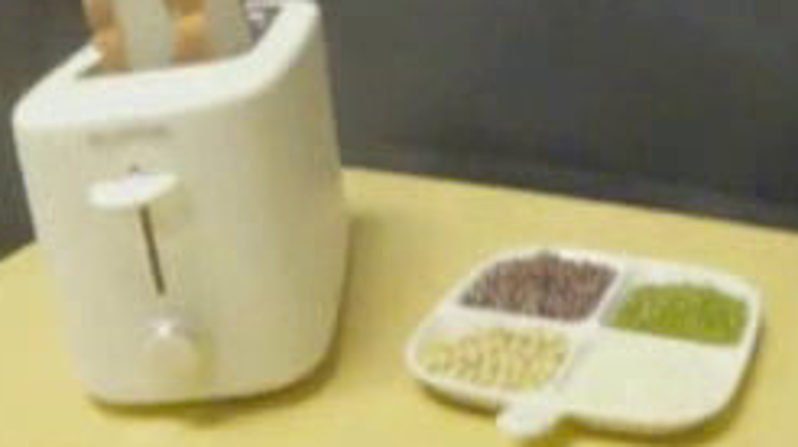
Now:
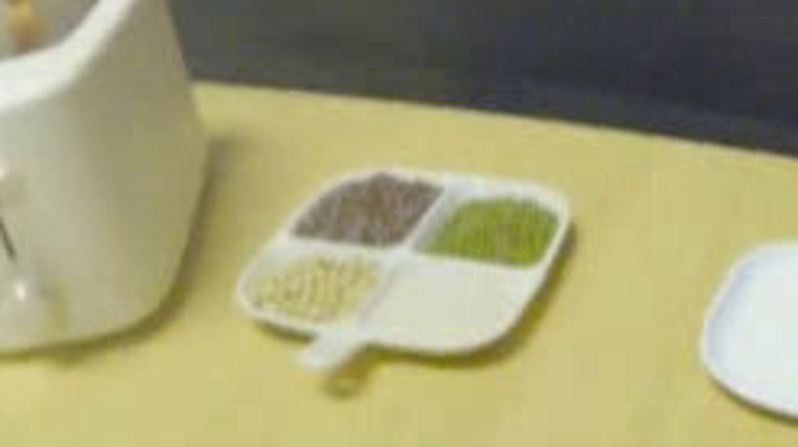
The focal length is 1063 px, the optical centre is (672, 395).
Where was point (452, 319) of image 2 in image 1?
[656, 393]
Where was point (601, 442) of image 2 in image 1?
out of view
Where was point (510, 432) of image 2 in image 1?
out of view
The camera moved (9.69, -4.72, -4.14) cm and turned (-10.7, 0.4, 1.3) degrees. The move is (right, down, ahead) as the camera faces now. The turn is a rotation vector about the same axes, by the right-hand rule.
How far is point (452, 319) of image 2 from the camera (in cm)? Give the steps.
Same point in image 1: (656, 393)
Lens distortion: too large to triangulate
Depth by eye ≈ 51.1 cm
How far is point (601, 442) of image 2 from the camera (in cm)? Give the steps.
Same point in image 1: out of view, so can't triangulate
Depth by eye ≈ 47.2 cm
